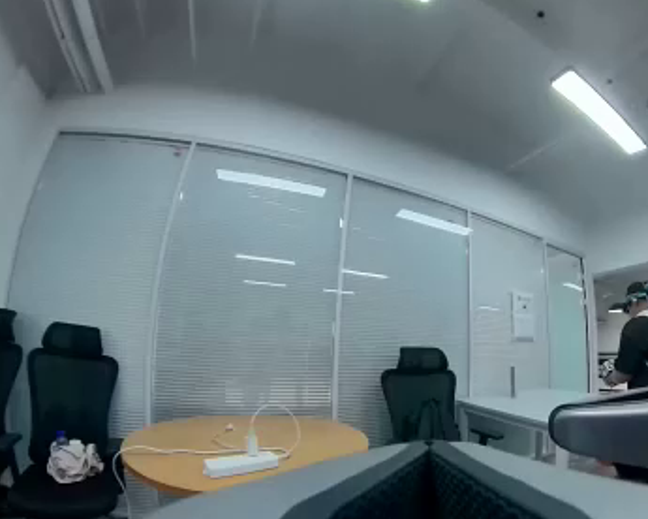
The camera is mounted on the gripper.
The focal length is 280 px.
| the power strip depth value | 0.74m |
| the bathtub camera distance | can't see any bathtub |
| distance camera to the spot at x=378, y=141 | 2.27m |
